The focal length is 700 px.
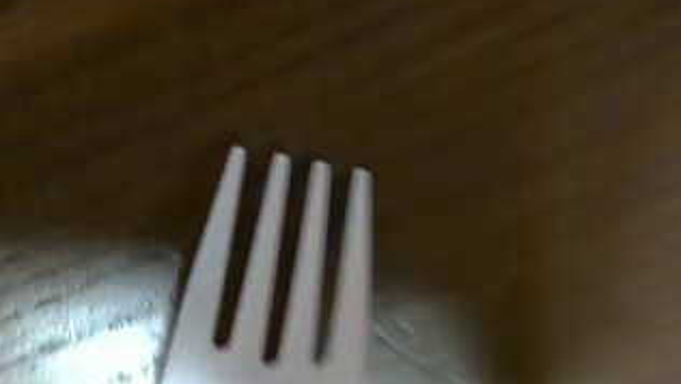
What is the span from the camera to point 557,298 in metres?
0.102

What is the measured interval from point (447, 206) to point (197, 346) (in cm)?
3.8

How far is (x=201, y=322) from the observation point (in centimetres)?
9.3

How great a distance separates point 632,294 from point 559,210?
0.017 m

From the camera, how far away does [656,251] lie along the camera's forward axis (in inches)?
4.03

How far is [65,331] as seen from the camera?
9.0cm

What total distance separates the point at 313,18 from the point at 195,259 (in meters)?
0.034

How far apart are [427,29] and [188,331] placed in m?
0.049

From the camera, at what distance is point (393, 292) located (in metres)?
0.097

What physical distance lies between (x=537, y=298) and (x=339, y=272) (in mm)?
28

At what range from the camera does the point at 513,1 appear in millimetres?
88

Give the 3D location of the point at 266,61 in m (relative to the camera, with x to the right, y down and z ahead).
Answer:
(-0.009, -0.016, 0.084)

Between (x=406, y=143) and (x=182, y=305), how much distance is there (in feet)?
0.118

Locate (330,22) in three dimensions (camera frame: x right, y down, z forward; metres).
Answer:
(-0.001, -0.020, 0.084)

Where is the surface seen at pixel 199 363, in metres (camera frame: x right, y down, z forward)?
(-0.020, 0.024, 0.095)

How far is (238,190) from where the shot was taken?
0.088m

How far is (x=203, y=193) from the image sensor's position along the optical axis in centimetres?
8.8

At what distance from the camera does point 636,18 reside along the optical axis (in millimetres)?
91
